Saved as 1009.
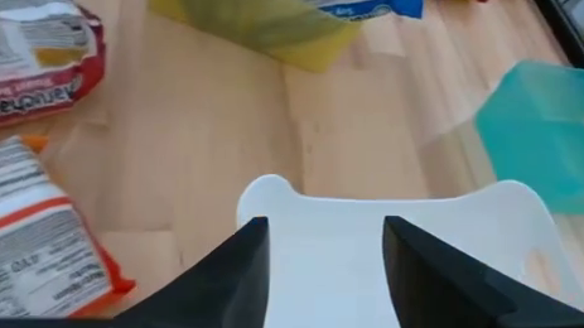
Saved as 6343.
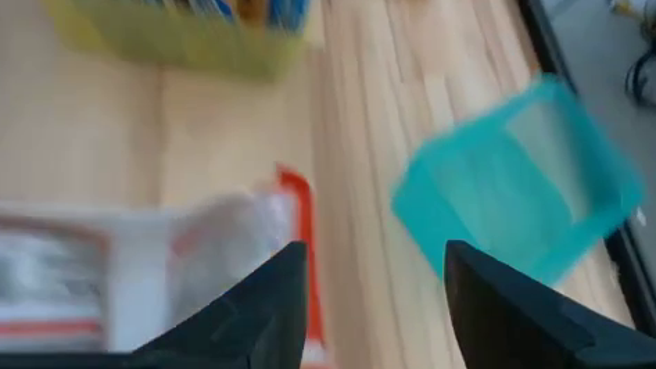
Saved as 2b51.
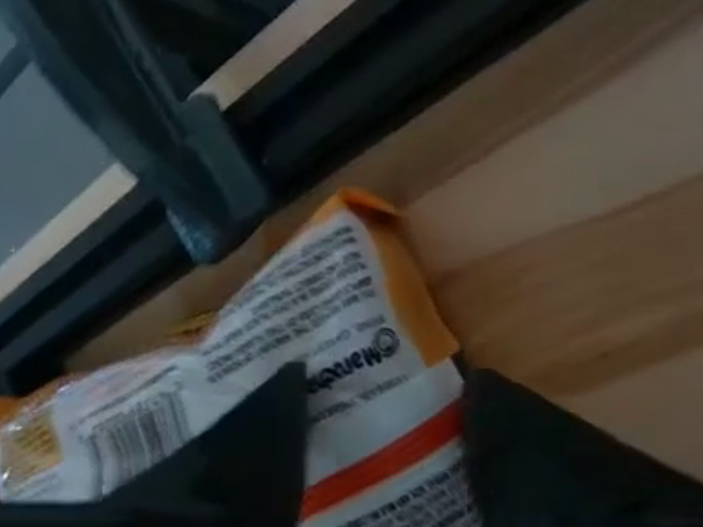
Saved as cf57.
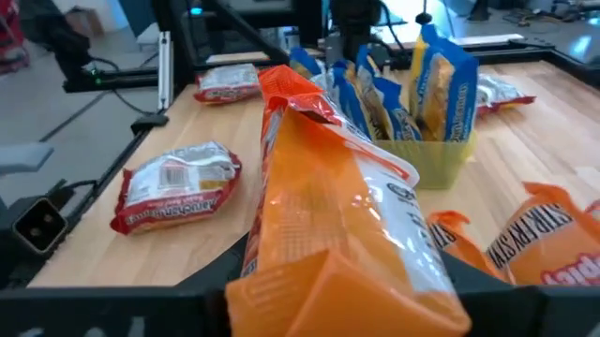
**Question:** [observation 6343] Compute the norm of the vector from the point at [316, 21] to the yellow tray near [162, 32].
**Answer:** That's roughly 15.9 centimeters.

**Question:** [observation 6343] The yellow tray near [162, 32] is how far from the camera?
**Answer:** It's about 31.4 centimeters away.

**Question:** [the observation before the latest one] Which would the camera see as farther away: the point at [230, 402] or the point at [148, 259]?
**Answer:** Looks like the point at [148, 259].

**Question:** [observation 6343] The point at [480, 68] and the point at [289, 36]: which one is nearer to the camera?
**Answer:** It looks like the point at [289, 36] is nearer.

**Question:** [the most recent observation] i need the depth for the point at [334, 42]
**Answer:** Looks like 64.3 centimeters.

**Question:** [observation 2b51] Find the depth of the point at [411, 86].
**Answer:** The point at [411, 86] sits about 11.8 centimeters away.

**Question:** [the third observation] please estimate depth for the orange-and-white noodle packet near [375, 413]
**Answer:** Roughly 10.7 centimeters.

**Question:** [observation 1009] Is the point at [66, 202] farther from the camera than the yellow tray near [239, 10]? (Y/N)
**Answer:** N.

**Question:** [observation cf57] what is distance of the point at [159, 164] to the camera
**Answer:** Around 34.1 centimeters.

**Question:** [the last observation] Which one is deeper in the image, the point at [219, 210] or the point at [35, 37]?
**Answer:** The point at [35, 37], I'd say.

